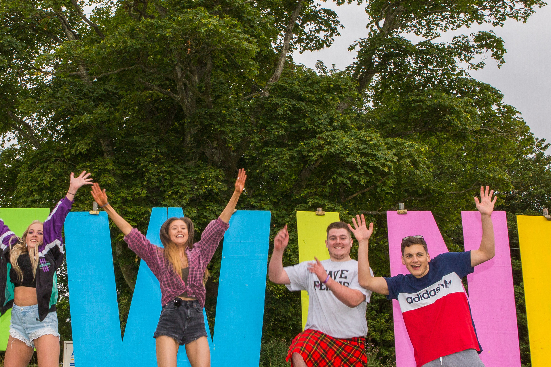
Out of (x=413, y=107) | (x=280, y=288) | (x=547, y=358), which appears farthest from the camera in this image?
(x=413, y=107)

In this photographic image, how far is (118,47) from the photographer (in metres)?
12.9

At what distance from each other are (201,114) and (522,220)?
8.47 metres

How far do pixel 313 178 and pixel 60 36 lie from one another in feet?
23.9

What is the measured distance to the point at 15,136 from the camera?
15711 millimetres

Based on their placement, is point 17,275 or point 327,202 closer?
point 17,275

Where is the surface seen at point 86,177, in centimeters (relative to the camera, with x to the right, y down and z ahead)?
(-165, -5, 517)

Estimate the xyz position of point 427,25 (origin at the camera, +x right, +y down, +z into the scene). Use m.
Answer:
(4.00, -4.20, 16.96)

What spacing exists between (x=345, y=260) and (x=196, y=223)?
7.25 meters

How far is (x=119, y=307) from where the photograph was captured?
1383 cm

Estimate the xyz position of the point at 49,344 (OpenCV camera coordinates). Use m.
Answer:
(-1.80, 1.28, 4.62)

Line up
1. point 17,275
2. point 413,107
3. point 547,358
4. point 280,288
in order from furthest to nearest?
point 413,107 → point 280,288 → point 547,358 → point 17,275

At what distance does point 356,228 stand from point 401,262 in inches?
76.1

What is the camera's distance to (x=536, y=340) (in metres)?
6.54

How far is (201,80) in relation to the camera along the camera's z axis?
14.4m

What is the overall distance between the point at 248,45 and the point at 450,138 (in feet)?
20.8

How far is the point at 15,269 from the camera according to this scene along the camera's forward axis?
4.79 metres

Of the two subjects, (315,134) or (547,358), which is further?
(315,134)

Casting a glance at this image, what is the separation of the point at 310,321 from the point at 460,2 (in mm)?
12558

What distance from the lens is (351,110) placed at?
16152 mm

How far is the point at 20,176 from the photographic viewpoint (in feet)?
43.9

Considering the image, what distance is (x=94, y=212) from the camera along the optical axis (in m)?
6.41

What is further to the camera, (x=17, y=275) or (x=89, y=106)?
(x=89, y=106)
